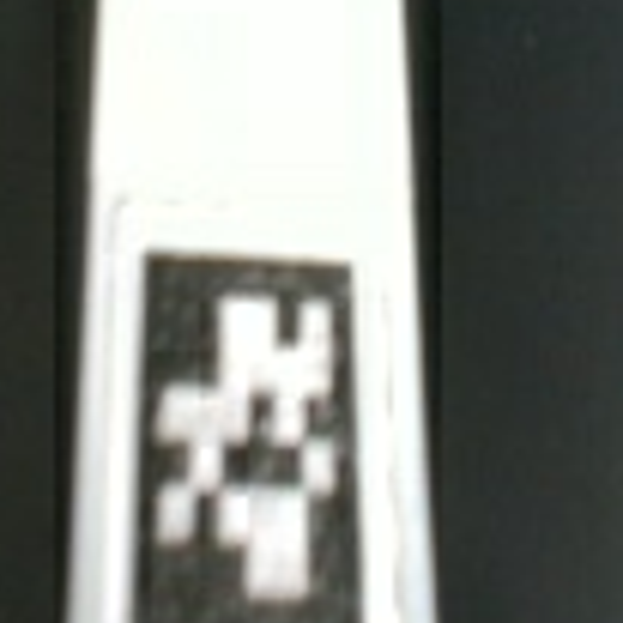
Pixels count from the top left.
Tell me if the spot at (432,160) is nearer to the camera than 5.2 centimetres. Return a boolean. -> False
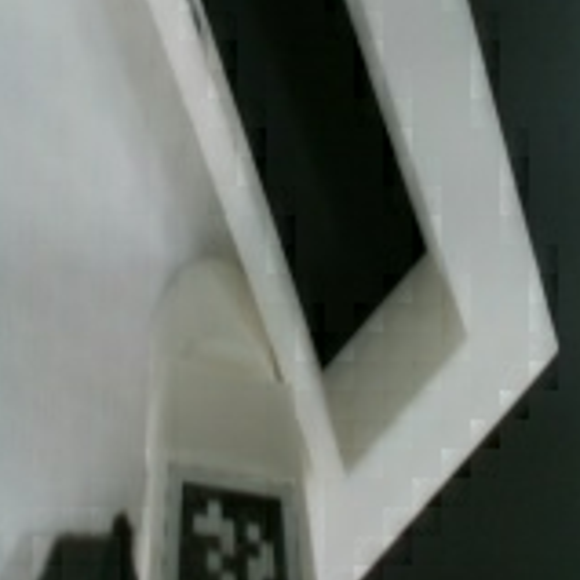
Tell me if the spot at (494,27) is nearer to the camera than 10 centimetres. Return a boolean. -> False
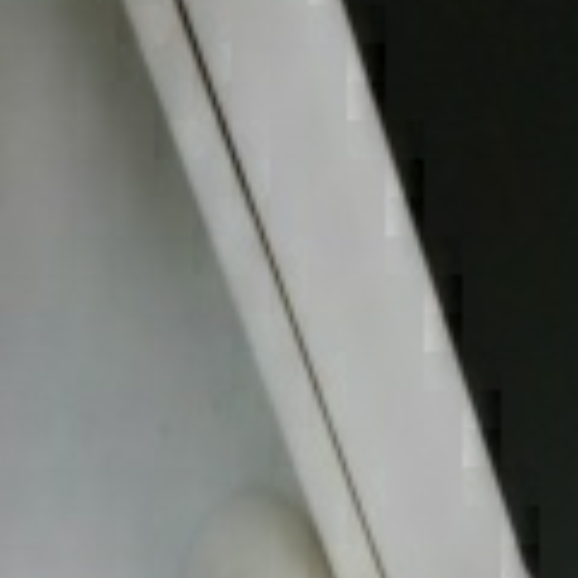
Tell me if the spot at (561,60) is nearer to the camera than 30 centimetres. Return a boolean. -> True
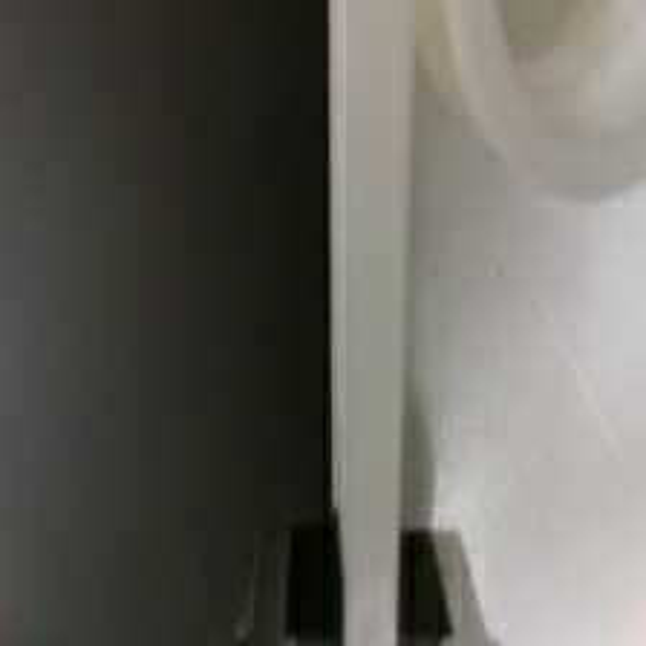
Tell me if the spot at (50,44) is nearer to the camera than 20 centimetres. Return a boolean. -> True
